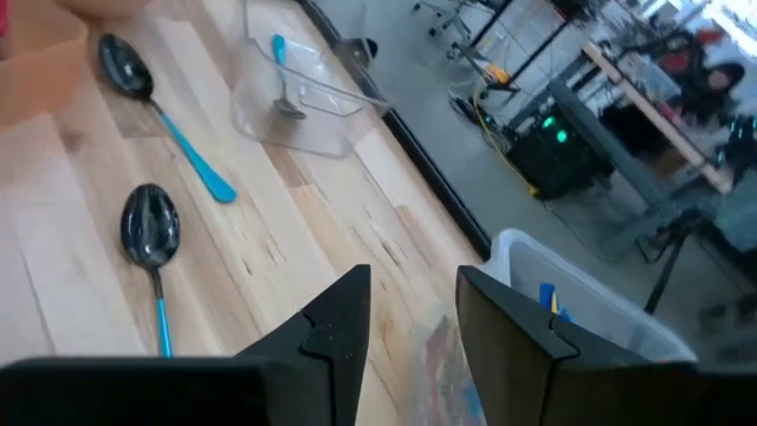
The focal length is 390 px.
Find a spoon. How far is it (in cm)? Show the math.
Pixel: (127, 72)
Edge pixels: (100, 37), (225, 202)
Span in pixels = sqrt((225 - 100)^2 + (202 - 37)^2) = 207 px
Physical span ≈ 19.8 cm
Depth = focal length * physical span / span in pixels = 390 * 19.8 / 207 = 37.3 cm
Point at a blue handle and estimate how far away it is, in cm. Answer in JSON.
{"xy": [221, 191], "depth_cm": 37.1}
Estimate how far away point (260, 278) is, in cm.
34.5
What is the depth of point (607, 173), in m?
2.776
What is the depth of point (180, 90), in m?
0.418
